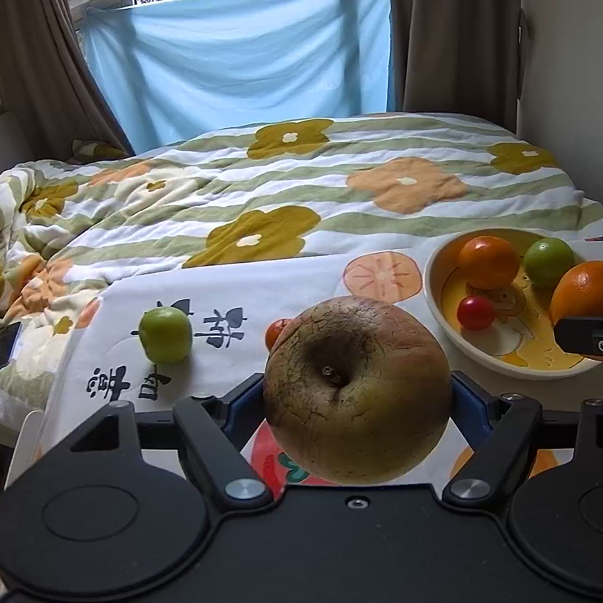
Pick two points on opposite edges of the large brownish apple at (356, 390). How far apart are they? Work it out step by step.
Real size ≈ 6.3 cm
Edge pixels: (263, 390), (451, 390)
Size in pixels = 451 − 263 = 188 px
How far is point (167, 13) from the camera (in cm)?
108.4
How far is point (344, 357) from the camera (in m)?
0.124
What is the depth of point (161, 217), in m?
0.884
